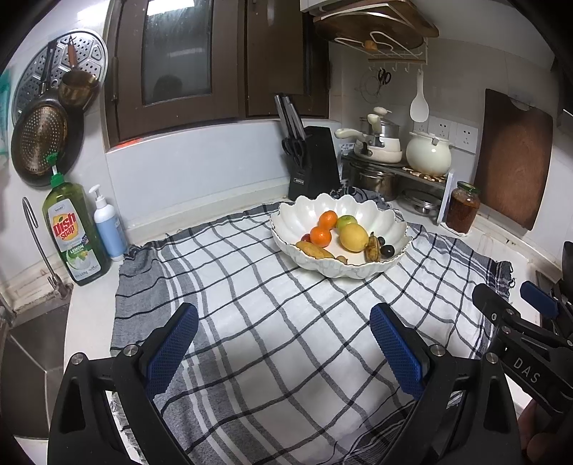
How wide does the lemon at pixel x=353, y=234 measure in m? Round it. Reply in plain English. Best guess: 0.06 meters.
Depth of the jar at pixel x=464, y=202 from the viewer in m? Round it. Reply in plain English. Somewhere near 0.47 meters.
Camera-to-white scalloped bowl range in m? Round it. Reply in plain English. Somewhere near 0.50 meters.
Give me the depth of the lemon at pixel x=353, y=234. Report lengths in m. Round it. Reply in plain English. Close to 0.41 meters.
